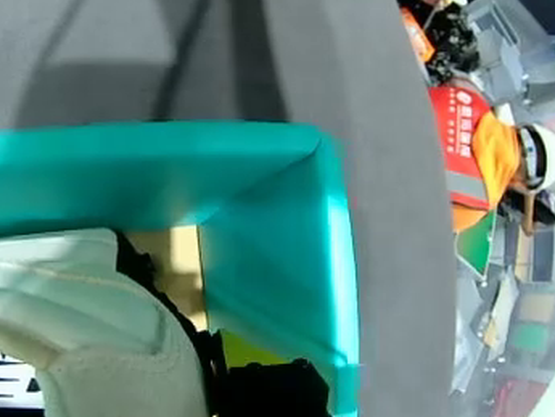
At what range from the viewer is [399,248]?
300 mm

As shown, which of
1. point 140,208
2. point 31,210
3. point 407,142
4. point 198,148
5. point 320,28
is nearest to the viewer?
point 198,148

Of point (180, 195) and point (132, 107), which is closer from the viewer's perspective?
point (180, 195)

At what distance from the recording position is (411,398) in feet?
0.990

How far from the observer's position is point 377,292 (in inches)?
11.11

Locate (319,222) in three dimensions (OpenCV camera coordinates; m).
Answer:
(0.012, 0.004, 0.094)

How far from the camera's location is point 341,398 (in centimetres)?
9.0

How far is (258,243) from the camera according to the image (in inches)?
5.12

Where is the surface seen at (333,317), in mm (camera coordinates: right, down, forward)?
(17, 30, 92)

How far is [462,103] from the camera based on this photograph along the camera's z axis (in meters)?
0.806

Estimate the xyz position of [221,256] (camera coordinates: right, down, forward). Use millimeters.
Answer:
(-28, 25, 172)

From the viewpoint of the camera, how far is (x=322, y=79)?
0.278m

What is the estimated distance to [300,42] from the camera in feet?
0.896

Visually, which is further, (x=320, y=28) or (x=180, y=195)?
(x=320, y=28)

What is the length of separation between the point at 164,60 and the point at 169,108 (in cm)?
3.9

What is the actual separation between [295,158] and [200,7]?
21.0cm

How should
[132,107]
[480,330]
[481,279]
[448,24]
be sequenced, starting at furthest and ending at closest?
[480,330] > [448,24] > [481,279] > [132,107]

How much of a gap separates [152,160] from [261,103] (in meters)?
0.184

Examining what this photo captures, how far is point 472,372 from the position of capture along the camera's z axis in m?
1.619

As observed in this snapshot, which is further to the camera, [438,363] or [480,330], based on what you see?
[480,330]

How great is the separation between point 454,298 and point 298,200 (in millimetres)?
327

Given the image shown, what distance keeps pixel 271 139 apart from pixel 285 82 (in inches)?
7.56

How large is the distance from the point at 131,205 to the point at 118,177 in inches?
1.57
